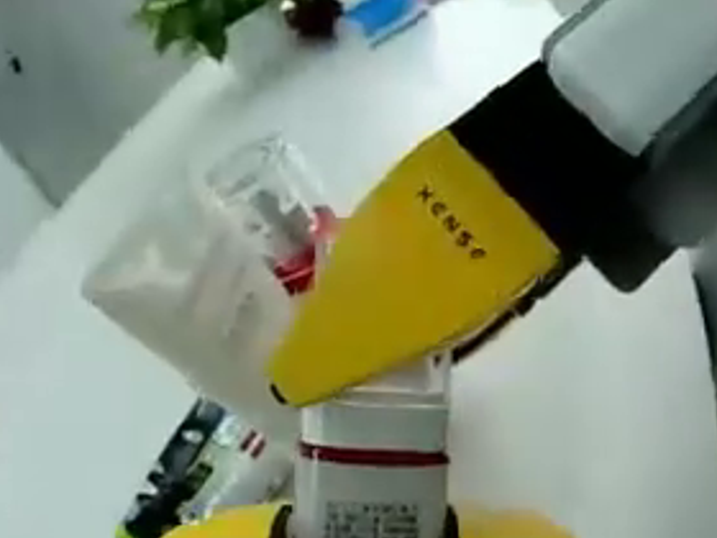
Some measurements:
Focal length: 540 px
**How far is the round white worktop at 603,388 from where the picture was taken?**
0.238 m

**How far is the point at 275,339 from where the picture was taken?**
0.171 m

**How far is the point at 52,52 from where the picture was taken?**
2.452 m

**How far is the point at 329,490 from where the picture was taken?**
0.092 m

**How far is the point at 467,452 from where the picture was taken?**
0.250 m

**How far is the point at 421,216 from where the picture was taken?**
0.089 m

